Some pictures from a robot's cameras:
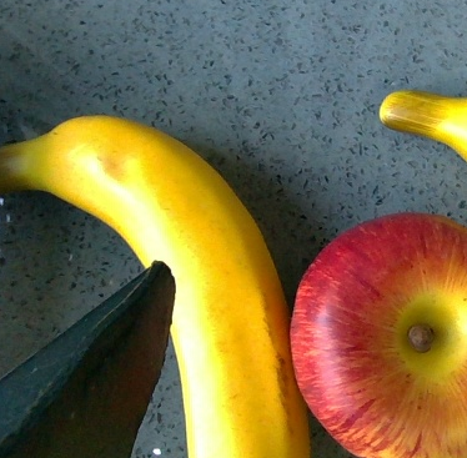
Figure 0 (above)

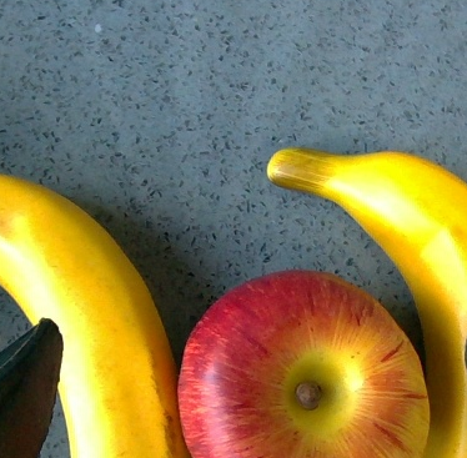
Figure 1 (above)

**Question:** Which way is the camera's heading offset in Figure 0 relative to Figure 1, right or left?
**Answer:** left

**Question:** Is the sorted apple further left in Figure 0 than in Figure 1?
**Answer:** no

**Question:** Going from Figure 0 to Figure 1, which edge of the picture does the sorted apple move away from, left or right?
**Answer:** right

